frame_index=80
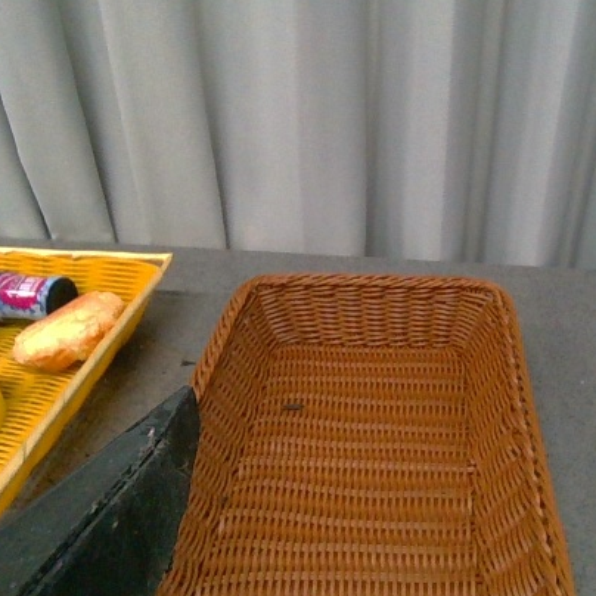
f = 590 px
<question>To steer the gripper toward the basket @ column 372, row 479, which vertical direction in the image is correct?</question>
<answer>down</answer>
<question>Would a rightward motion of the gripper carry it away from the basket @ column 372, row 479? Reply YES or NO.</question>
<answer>YES</answer>
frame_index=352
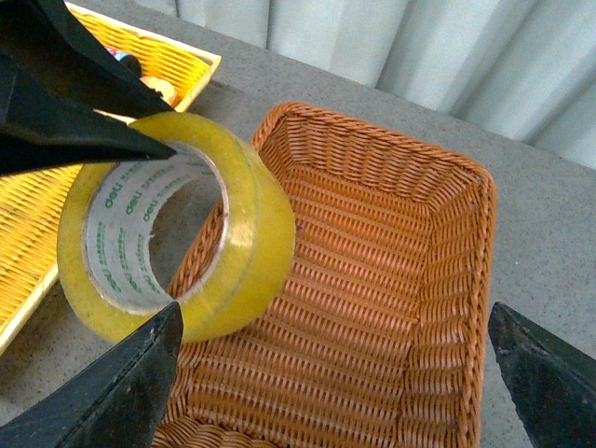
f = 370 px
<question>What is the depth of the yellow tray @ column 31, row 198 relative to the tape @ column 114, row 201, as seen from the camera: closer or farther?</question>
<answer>farther</answer>
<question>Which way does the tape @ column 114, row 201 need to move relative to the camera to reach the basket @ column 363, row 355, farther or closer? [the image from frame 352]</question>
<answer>farther</answer>
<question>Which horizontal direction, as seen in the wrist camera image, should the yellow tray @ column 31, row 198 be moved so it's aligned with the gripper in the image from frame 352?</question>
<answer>right</answer>
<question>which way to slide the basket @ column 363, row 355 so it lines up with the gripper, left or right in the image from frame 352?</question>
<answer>left</answer>
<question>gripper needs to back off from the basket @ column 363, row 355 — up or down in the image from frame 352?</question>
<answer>up</answer>
